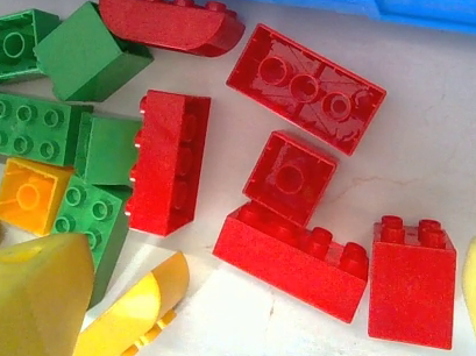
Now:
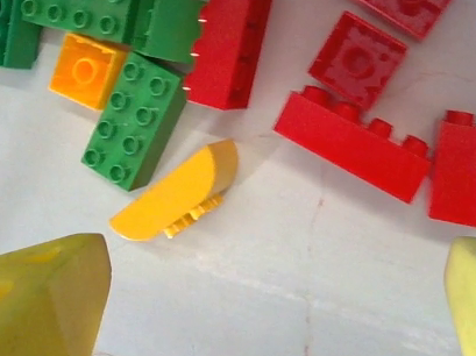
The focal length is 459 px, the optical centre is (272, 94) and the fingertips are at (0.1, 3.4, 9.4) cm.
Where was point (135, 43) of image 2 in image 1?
[76, 166]
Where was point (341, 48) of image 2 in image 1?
[274, 167]
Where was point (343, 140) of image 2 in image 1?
[281, 262]
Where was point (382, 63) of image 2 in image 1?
[314, 178]
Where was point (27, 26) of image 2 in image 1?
out of view
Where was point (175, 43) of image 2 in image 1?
[114, 167]
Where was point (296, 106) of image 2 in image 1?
[232, 230]
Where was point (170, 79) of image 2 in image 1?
[113, 202]
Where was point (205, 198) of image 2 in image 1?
[153, 324]
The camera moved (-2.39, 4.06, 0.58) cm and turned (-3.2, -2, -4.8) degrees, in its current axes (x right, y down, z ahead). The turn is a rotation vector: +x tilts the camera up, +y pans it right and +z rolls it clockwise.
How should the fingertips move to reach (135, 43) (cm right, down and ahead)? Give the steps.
In image 1: (76, 166)
Lens distortion: small
Without the rotation = (76, 166) rotated by (3.2, 2, 4.8) degrees = (92, 124)
Disparity in y = 124 - 43 = 81 px
Pixels from centre = 124 - 94 = 30 px
Depth = (focal length · move down - pixels from centre · move ahead) / disparity = (459 · 4.06 - 30 · 0.58) / 81 = (1863.54 - 17.4) / 81 = 1846.14 / 81 = 22.8 cm
Right of the camera = (x - centre x) · depth / focal length = (135 - 272) · 22.8 / 459 = -6.8 cm
Down from the camera = (y - centre y) · depth / focal length = (43 - 94) · 22.8 / 459 = -2.5 cm
From the fingertips = (right, down, depth) - fingertips = (-6.8, -2.5, 22.8) - (0.1, 3.4, 9.4) = (-6.9, -5.9, 13.4) cm
If I closed now, would that point be between the fingertips? no
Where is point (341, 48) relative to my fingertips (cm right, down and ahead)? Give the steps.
In image 1: (274, 167)
Lens distortion: small
Without the rotation = (274, 167) rotated by (3.2, 2, 4.8) degrees = (285, 142)
Disparity in y = 142 - 48 = 94 px
Pixels from centre = 142 - 94 = 48 px
Depth = (focal length · move down - pixels from centre · move ahead) / disparity = (459 · 4.06 - 48 · 0.58) / 94 = (1863.54 - 27.84) / 94 = 1835.7 / 94 = 19.5 cm
Right of the camera = (x - centre x) · depth / focal length = (341 - 272) · 19.5 / 459 = 2.9 cm
Down from the camera = (y - centre y) · depth / focal length = (48 - 94) · 19.5 / 459 = -2.0 cm
From the fingertips = (right, down, depth) - fingertips = (2.9, -2.0, 19.5) - (0.1, 3.4, 9.4) = (2.8, -5.4, 10.1) cm
If I closed now, would that point be between the fingertips? no
